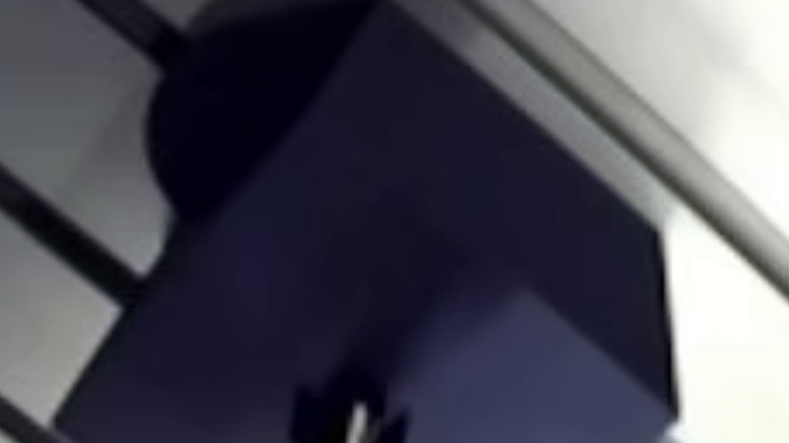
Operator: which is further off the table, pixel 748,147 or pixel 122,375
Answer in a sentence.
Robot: It's pixel 122,375.
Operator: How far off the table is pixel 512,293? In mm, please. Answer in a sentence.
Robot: Its height is 71 millimeters.
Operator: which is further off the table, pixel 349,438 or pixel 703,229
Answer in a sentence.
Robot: It's pixel 349,438.
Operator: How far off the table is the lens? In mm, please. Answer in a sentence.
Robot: It's 247 millimeters up.
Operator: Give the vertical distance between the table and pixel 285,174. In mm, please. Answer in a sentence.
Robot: Its height is 71 millimeters.
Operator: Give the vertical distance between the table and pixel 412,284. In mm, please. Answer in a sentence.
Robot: Its height is 71 millimeters.
